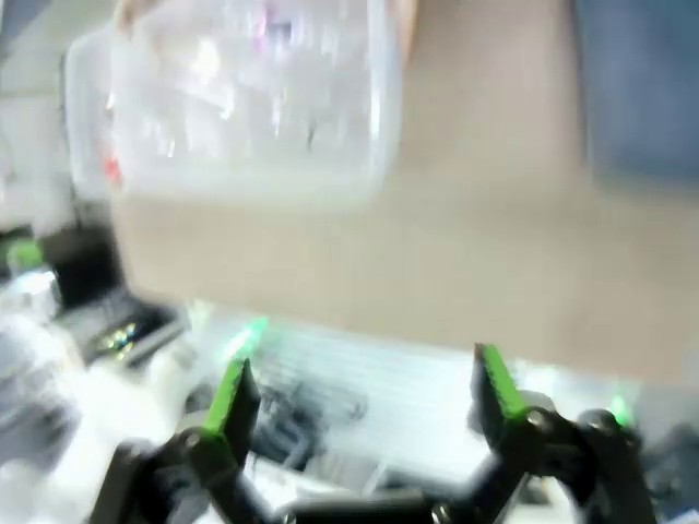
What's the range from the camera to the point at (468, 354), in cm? 56.0 cm
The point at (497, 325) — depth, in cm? 52.6 cm
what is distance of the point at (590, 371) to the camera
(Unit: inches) 19.0 in
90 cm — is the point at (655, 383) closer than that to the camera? yes
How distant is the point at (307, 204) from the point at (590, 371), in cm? 48.6 cm
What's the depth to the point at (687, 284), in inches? 15.2 in
